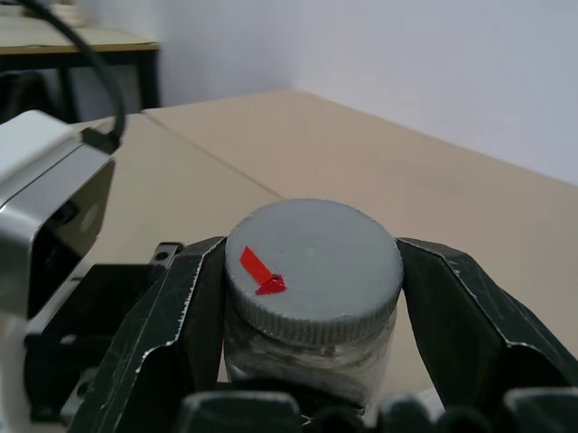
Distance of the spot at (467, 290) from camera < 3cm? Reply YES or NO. NO.
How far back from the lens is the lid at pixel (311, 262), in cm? 8.6cm, roughly.
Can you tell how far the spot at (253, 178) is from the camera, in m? About 0.451m.
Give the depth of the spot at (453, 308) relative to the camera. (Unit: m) It's 0.069m away.
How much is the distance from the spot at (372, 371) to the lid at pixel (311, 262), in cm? That's roughly 3.2cm.
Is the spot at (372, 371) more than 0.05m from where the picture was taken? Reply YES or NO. YES.
